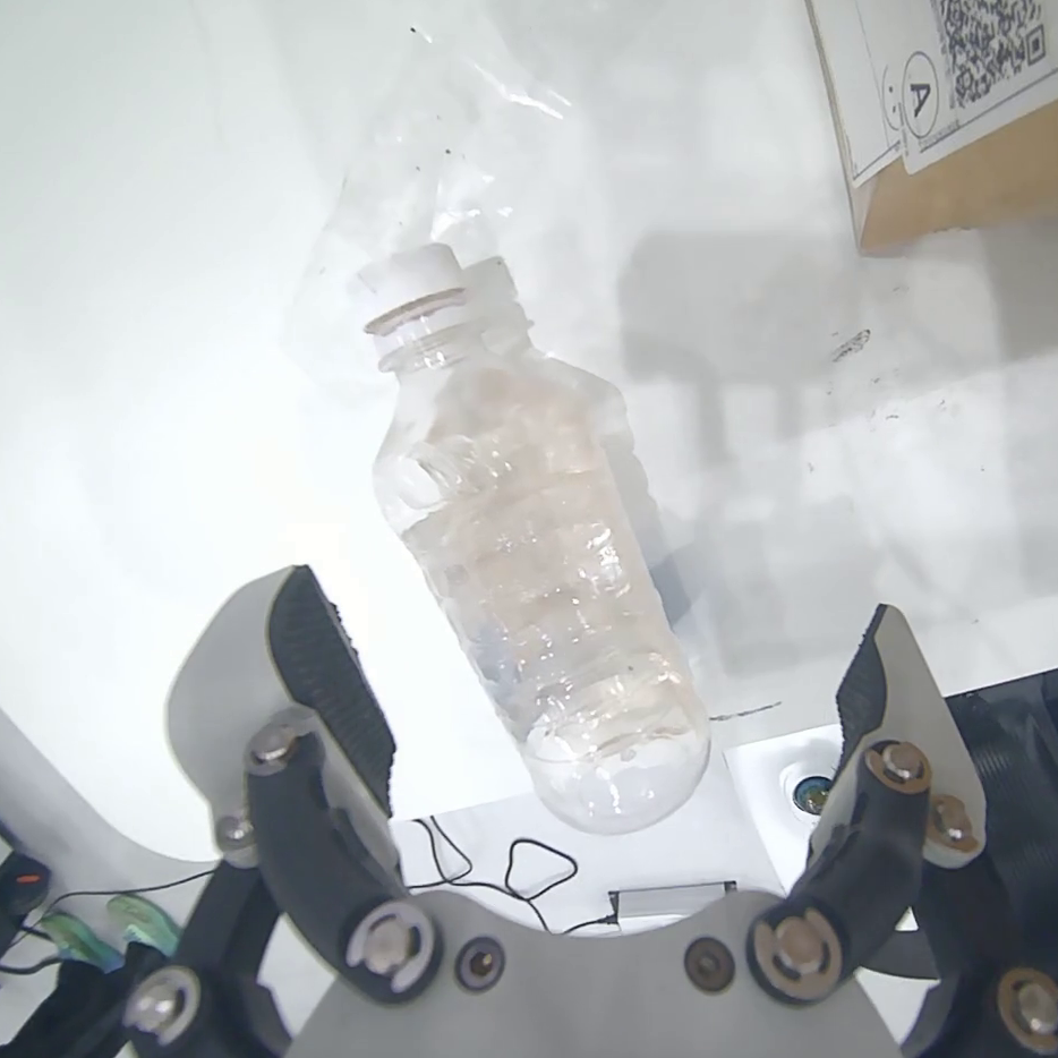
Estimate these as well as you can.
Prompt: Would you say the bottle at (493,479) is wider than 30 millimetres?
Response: Yes

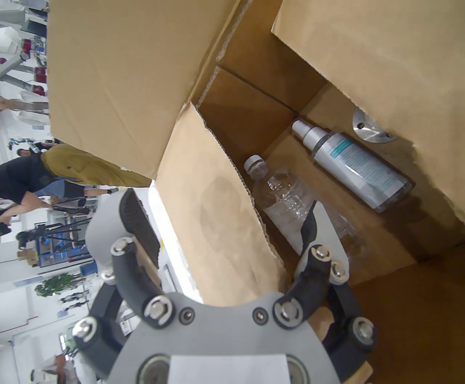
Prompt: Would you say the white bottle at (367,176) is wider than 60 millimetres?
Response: No

